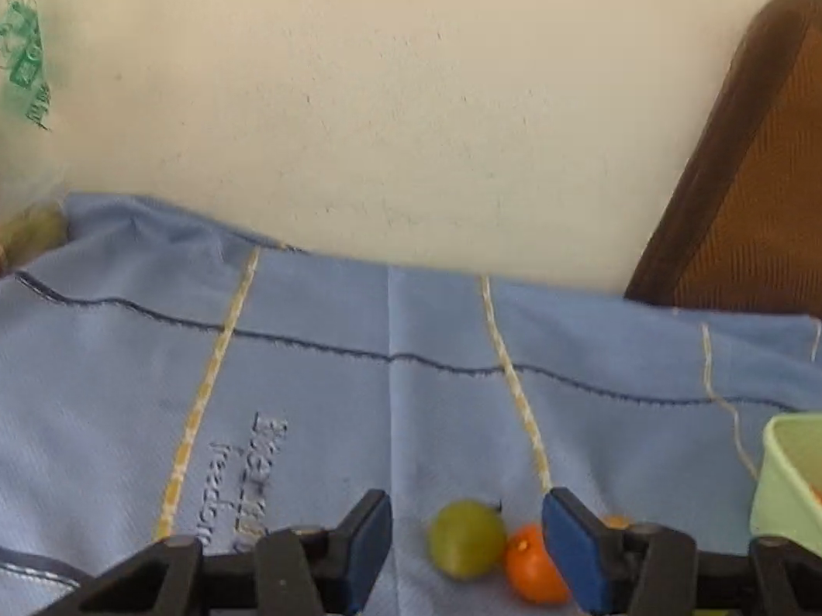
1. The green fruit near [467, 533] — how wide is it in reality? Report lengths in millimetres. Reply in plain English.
It's about 27 mm across.
